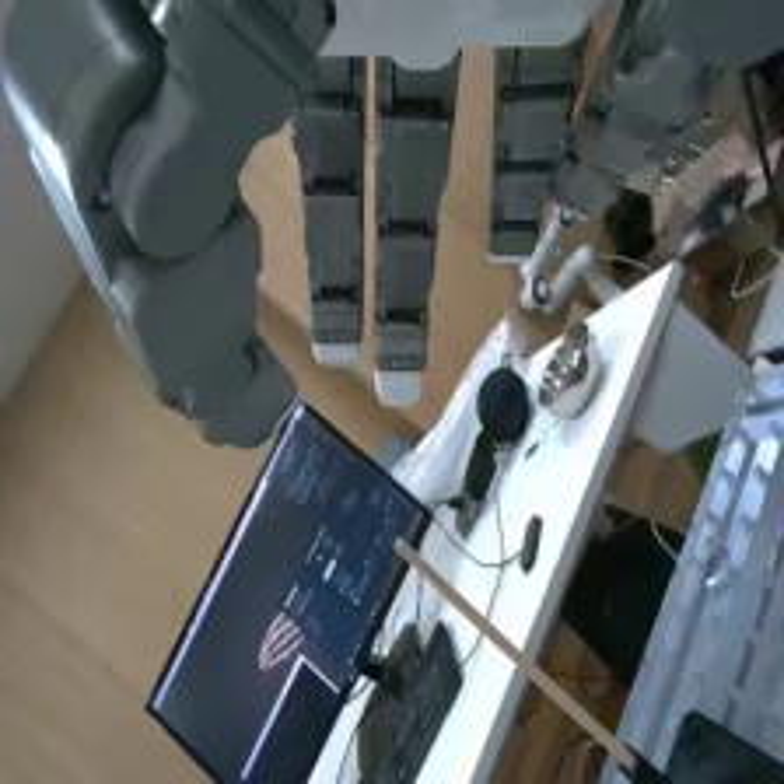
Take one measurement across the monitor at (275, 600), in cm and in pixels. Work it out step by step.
Physical size: about 32.4 cm
Edges: (214, 570), (368, 645)
Apparent size = sqrt((368 - 214)^2 + (645 - 570)^2) = 171 px
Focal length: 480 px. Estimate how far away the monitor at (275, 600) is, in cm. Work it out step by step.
Distance from the camera = focal length * physical size / apparent size = 480 * 32.4 / 171 = 90.9 cm
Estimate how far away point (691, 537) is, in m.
0.323
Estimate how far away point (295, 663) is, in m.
0.915
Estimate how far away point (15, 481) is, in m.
2.472
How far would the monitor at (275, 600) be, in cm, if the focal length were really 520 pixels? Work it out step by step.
Distance from the camera = focal length * physical size / apparent size = 520 * 32.4 / 171 = 98.5 cm
